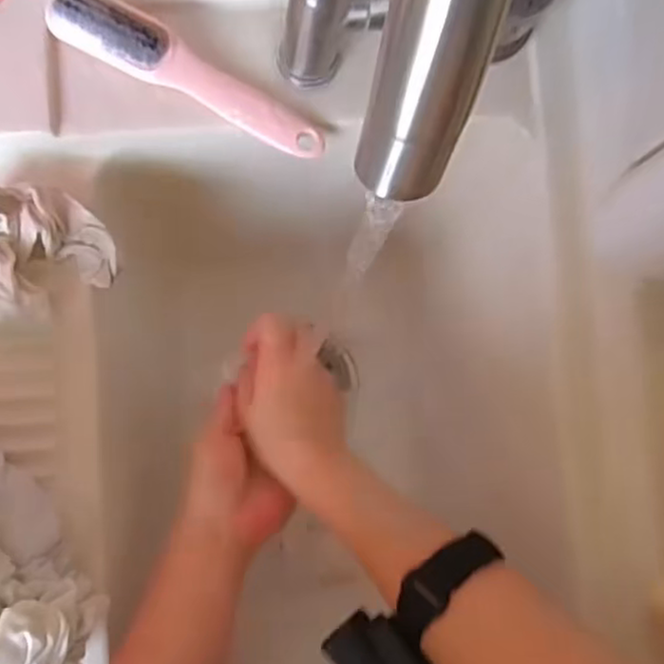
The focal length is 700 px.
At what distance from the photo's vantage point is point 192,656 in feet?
1.22

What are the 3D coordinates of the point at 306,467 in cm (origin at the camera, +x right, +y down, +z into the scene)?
(-1.8, 9.0, 44.4)

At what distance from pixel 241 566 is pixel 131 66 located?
0.32m

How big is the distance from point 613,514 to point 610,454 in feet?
0.13

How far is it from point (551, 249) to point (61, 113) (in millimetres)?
326

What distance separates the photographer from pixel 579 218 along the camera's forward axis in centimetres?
48.3

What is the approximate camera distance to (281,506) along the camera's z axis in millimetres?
459

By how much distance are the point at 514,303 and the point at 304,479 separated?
7.76 inches

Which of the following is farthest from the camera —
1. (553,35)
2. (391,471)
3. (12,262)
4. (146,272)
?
(391,471)

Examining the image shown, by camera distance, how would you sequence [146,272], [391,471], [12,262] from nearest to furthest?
[12,262], [146,272], [391,471]

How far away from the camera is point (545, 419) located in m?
0.49

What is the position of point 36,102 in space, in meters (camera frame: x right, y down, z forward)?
(-0.188, -0.142, 0.438)

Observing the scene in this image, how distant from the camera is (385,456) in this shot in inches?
25.62

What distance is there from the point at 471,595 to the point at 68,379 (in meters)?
0.27

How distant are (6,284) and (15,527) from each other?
0.480 ft

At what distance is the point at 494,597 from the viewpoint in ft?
1.22

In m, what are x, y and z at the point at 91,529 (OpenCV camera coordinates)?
(-0.151, 0.125, 0.411)

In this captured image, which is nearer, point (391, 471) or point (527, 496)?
point (527, 496)

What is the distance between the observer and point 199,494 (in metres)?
0.43

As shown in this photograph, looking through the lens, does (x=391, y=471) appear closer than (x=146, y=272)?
No

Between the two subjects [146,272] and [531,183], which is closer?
[531,183]

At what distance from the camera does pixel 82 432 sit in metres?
0.43

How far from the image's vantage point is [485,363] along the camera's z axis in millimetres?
552
